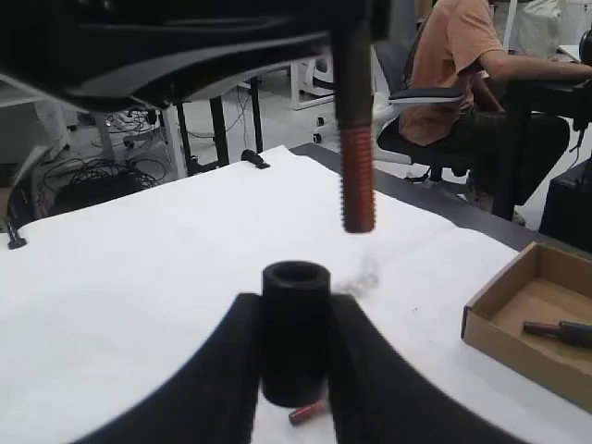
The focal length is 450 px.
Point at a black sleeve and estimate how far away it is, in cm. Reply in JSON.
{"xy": [296, 333], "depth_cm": 10.6}
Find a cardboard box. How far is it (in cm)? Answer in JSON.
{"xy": [504, 311], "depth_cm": 46.9}
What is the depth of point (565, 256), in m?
0.492
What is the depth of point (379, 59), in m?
1.700
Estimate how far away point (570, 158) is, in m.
1.831
